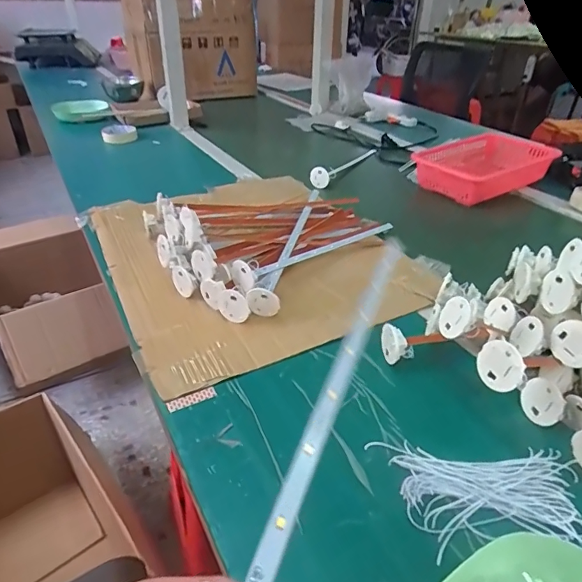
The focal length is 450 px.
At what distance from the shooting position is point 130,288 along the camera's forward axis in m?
0.55

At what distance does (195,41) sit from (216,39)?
8.0 cm

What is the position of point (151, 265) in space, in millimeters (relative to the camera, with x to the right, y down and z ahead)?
(-187, -35, 607)

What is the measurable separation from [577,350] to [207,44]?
63.66 inches

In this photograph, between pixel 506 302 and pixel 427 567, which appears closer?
pixel 427 567

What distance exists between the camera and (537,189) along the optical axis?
945 mm

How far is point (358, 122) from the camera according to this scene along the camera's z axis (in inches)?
53.59

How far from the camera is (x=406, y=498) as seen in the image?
12.86 inches

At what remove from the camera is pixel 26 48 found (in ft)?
7.61

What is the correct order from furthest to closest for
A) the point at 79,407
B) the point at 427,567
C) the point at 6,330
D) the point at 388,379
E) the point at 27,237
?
the point at 27,237
the point at 79,407
the point at 6,330
the point at 388,379
the point at 427,567

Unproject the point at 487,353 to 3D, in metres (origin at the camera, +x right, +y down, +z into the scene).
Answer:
(0.157, 0.050, 0.360)

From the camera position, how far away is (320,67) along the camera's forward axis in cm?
141.1

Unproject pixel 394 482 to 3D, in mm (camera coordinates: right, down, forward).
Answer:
(78, 144, 340)

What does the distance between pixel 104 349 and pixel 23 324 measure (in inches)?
9.10

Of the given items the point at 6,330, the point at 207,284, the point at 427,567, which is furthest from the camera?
the point at 6,330

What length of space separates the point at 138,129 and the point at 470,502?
117.8 centimetres

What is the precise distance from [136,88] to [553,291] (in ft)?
4.91

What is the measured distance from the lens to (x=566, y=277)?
1.288 ft

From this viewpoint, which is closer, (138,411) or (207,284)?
(207,284)

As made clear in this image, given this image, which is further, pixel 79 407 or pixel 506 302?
pixel 79 407

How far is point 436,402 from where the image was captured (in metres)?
0.43

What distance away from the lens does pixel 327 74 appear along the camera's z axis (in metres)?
1.44

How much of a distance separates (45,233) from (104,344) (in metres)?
0.64
